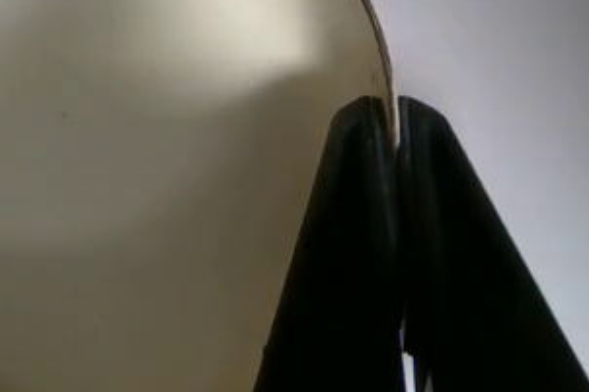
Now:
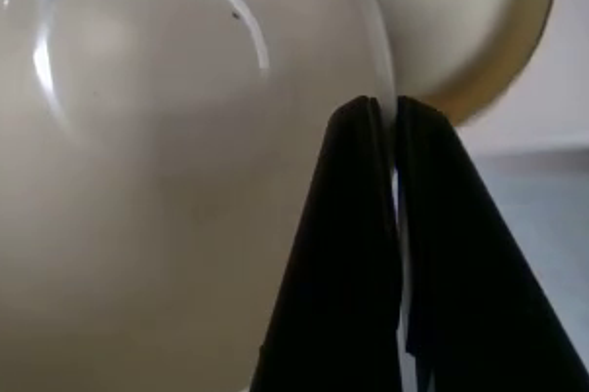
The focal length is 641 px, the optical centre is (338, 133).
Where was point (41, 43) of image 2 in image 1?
out of view
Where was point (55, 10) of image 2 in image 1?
out of view
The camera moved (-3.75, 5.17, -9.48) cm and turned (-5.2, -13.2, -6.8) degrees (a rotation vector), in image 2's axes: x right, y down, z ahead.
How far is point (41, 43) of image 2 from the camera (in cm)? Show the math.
Same point in image 1: out of view, so can't triangulate
Depth by eye ≈ 19.4 cm
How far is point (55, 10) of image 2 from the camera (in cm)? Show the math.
Same point in image 1: out of view, so can't triangulate
Depth by eye ≈ 19.2 cm
